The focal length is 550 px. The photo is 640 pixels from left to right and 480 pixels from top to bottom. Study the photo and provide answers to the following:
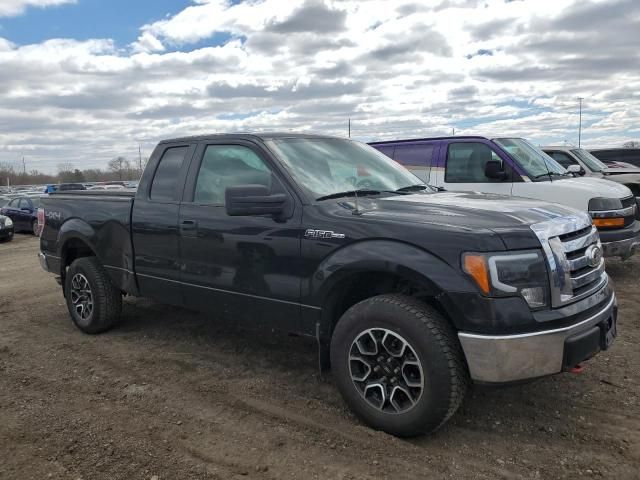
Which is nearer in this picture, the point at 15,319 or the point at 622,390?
the point at 622,390

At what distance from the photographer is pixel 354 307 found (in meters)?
3.43

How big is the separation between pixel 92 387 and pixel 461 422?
2.74 metres

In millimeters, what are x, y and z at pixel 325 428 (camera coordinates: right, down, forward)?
(34, 1181, 3445)

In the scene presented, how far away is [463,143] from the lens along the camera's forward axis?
822 cm

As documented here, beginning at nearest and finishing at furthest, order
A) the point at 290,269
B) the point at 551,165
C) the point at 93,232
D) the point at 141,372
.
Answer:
the point at 290,269 → the point at 141,372 → the point at 93,232 → the point at 551,165

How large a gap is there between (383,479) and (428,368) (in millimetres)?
632

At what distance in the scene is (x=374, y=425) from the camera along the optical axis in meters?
3.36

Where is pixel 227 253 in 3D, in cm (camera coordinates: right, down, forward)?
(-70, 10, 414)

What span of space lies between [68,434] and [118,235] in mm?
2107

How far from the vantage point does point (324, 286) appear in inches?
141

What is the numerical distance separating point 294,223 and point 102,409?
1855 mm

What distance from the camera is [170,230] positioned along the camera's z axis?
457 cm

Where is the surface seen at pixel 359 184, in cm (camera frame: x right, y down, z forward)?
(30, -42, 418)

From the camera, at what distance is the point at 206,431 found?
3.44 meters

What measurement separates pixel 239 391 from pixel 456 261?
77.4 inches

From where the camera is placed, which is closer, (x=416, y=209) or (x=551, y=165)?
(x=416, y=209)

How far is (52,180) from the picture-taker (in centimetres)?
7400

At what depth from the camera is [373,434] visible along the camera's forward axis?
3.31 m

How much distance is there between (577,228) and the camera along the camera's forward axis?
3400 mm

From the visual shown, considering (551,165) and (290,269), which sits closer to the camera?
(290,269)

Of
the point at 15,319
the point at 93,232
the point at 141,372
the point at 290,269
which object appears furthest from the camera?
the point at 15,319

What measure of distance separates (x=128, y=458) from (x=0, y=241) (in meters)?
17.4
